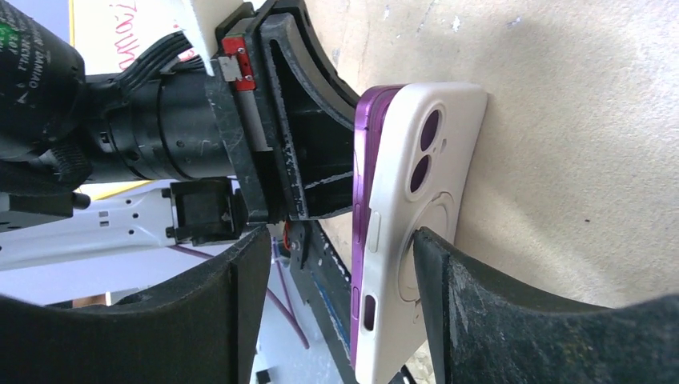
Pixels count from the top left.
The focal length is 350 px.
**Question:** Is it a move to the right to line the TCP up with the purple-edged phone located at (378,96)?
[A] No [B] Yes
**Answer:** B

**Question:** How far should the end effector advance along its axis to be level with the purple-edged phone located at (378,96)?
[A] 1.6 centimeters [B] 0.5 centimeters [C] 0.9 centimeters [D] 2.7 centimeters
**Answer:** D

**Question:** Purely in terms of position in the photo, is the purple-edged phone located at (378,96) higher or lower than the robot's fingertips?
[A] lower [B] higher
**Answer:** B

